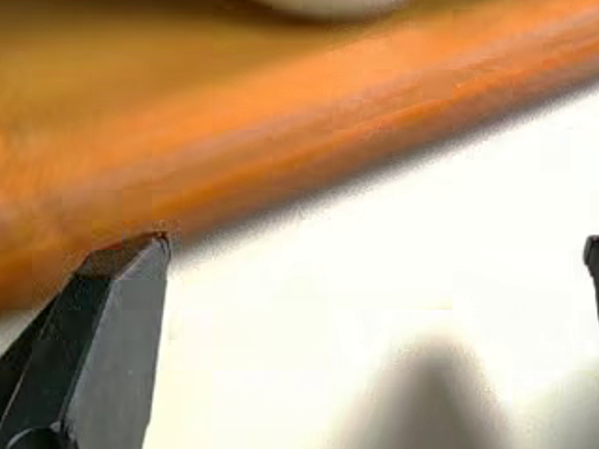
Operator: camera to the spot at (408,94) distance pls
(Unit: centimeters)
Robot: 15.4 cm
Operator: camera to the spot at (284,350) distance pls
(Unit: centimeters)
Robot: 13.2 cm
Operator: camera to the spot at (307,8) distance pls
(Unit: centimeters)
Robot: 17.3 cm
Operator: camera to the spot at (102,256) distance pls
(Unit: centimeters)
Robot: 10.2 cm
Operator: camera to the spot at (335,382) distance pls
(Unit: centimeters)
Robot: 12.8 cm
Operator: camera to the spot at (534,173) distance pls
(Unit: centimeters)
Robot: 16.1 cm
